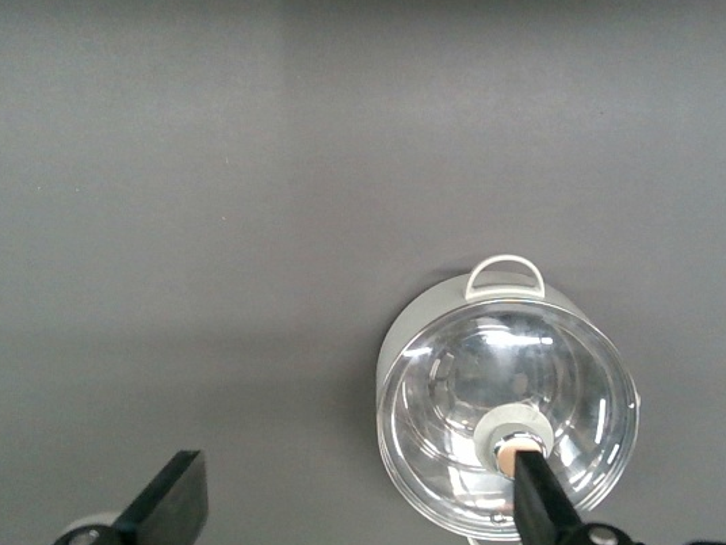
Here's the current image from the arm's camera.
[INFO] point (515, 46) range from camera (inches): 21.1
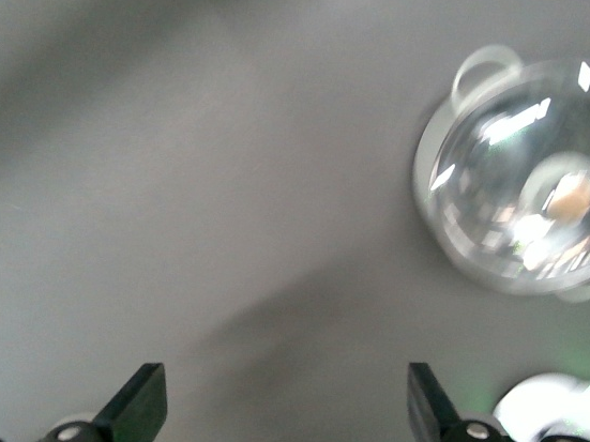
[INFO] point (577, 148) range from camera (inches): 19.0
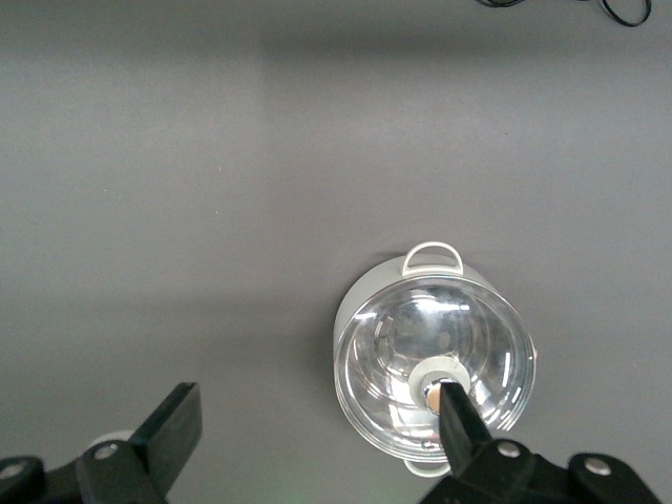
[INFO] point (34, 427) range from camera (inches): 25.5
